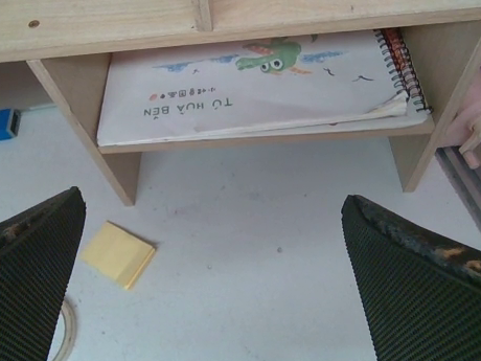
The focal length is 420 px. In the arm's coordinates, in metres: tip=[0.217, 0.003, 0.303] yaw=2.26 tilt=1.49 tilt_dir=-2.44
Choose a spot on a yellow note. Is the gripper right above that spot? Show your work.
Yellow note: pixel (115, 252)
Where the gripper would land: (254, 351)
Error right in the picture: about -0.150 m
Error up in the picture: about 0.103 m
Picture right, in the arm's axes = (cos(yaw), sin(yaw)) = (cos(2.26), sin(2.26)) = (-0.636, 0.772)
Picture up, in the arm's axes = (-sin(yaw), cos(yaw)) = (-0.772, -0.636)
Move = error right * picture right + error up * picture up = -0.150 * (-0.636, 0.772) + 0.103 * (-0.772, -0.636) = (0.016, -0.181) m
Target = tip + move = (0.217, 0.003) + (0.016, -0.181) = (0.233, -0.178) m
Length of the move = sqrt(0.016^2 + (-0.181)^2) = 0.182 m
Lined up (within 0.02 m)? 0.182 >= 0.02, so no
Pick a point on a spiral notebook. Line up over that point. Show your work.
Spiral notebook: pixel (326, 83)
Where the gripper would land: (254, 351)
Error right in the picture: about 0.083 m
Error up in the picture: about 0.201 m
Picture right, in the arm's axes = (cos(yaw), sin(yaw)) = (cos(2.26), sin(2.26)) = (-0.636, 0.772)
Picture up, in the arm's axes = (-sin(yaw), cos(yaw)) = (-0.772, -0.636)
Move = error right * picture right + error up * picture up = 0.083 * (-0.636, 0.772) + 0.201 * (-0.772, -0.636) = (-0.208, -0.064) m
Target = tip + move = (0.217, 0.003) + (-0.208, -0.064) = (0.009, -0.061) m
Length of the move = sqrt((-0.208)^2 + (-0.064)^2) = 0.218 m
Already lined up (within 0.02 m)? 0.218 >= 0.02, so no
